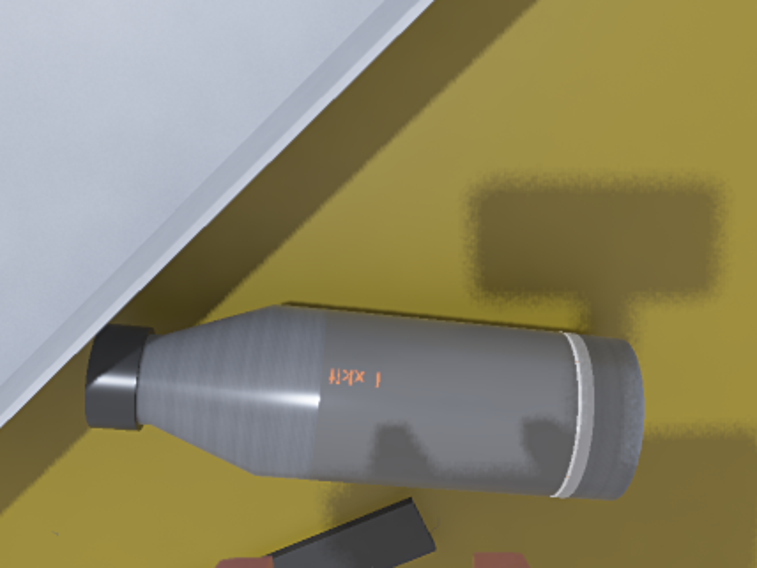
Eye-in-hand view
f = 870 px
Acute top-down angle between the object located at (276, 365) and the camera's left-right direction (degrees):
7
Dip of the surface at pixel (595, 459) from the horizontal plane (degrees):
1
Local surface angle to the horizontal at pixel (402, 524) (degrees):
0
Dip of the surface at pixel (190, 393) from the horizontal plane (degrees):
28
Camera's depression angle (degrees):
69
